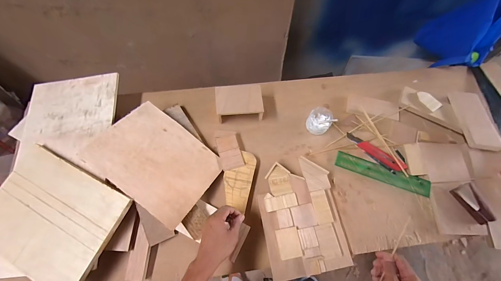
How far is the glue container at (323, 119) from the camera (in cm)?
65.7
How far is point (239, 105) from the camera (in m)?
0.624
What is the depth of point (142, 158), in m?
0.560
